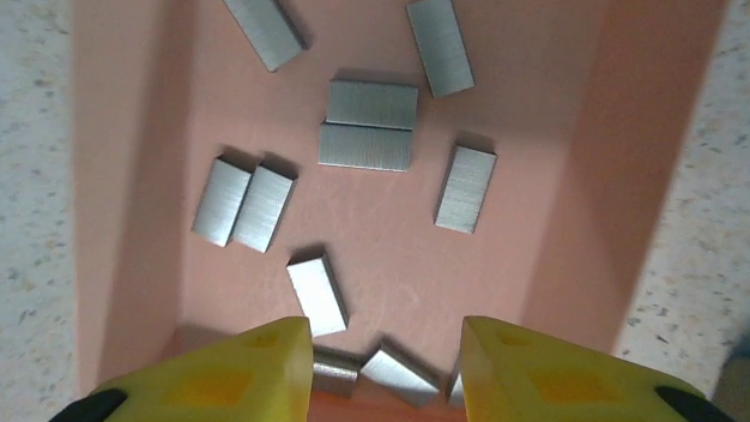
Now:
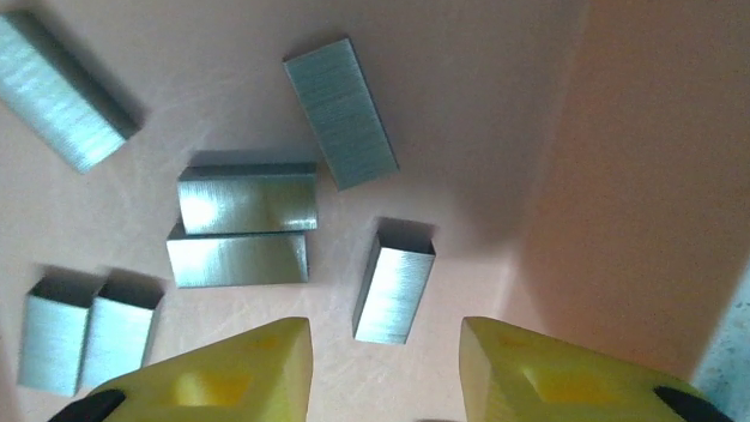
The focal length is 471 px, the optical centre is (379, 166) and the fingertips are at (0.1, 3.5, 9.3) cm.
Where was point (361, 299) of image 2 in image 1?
[441, 192]
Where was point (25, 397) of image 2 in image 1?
[190, 244]
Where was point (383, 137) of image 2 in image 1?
[466, 61]
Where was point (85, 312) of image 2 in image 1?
[249, 176]
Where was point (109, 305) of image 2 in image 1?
[266, 172]
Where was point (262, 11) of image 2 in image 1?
out of view
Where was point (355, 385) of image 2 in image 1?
[432, 268]
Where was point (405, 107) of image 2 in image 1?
[483, 43]
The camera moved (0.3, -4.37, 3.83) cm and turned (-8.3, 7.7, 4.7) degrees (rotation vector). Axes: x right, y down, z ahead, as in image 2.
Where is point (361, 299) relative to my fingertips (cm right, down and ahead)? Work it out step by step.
Same point in image 1: (441, 192)
Lens distortion: small
Without the rotation = (441, 192) rotated by (8.3, -7.7, -4.7) degrees = (377, 121)
Parallax in y = 121 - 299 = -178 px
Pixels from centre = 121 - 166 = -45 px
Depth = (focal length × move down - pixels from centre × move ahead) / parallax = (471 × (-4.37) - (-45) × 3.83) / (-178) = (-2058.27 - (-172.35)) / (-178) = -1885.92 / (-178) = 10.6 cm
Right of the camera = (x - centre x) × depth / focal length = (361 - 379) × 10.6 / 471 = -0.4 cm
Down from the camera = (y - centre y) × depth / focal length = (299 - 166) × 10.6 / 471 = 3.0 cm
Offset = (right, down, depth) - fingertips = (-0.4, 3.0, 10.6) - (0.1, 3.5, 9.3) = (-0.5, -0.5, 1.3) cm
Between the fingers? maybe
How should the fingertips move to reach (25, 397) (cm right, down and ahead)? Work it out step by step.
Same point in image 1: (190, 244)
Lens distortion: small
Without the rotation = (190, 244) rotated by (8.3, -7.7, -4.7) degrees = (120, 196)
Parallax in y = 196 - 397 = -201 px
Pixels from centre = 196 - 166 = 30 px
Depth = (focal length × move down - pixels from centre × move ahead) / parallax = (471 × (-4.37) - 30 × 3.83) / (-201) = (-2058.27 - 114.9) / (-201) = -2173.17 / (-201) = 10.8 cm
Right of the camera = (x - centre x) × depth / focal length = (25 - 379) × 10.8 / 471 = -8.1 cm
Down from the camera = (y - centre y) × depth / focal length = (397 - 166) × 10.8 / 471 = 5.3 cm
Offset = (right, down, depth) - fingertips = (-8.1, 5.3, 10.8) - (0.1, 3.5, 9.3) = (-8.2, 1.8, 1.5) cm
Between the fingers? no
